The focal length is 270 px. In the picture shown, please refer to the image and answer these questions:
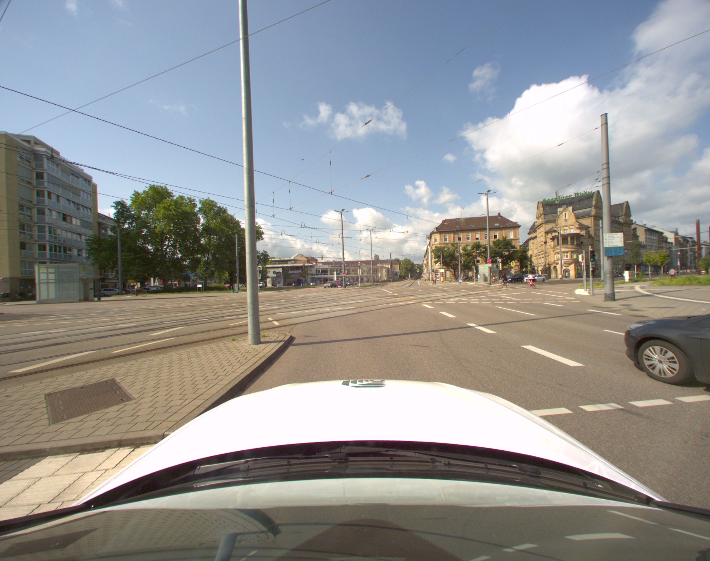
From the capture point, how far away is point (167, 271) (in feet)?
168

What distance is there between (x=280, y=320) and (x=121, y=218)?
56545mm

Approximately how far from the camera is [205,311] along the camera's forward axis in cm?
1554

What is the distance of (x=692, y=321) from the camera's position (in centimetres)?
360

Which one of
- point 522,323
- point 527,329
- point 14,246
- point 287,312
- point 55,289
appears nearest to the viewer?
point 527,329

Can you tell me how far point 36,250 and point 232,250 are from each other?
2737 cm

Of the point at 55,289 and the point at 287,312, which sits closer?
the point at 287,312

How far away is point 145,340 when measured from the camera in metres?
7.39

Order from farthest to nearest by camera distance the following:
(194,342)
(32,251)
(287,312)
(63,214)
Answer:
1. (63,214)
2. (32,251)
3. (287,312)
4. (194,342)

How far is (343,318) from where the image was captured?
1068 cm

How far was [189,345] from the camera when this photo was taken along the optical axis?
6.71 m

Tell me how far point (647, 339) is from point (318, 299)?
20247 mm

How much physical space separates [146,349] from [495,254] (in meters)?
76.9

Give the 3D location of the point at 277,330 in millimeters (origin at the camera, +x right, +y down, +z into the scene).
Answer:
(-2387, 1470, 7727)

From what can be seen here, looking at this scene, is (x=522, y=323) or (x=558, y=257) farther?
(x=558, y=257)

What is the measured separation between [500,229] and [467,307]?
251ft

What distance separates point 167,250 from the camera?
48424 mm

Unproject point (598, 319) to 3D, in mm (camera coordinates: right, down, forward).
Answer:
(8735, 1450, 9708)

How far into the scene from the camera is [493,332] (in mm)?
7748

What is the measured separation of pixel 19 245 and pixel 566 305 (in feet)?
207

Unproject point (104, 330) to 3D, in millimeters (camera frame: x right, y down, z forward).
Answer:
(-9175, 1822, 9527)

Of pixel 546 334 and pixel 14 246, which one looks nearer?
pixel 546 334

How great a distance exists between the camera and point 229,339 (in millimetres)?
6681
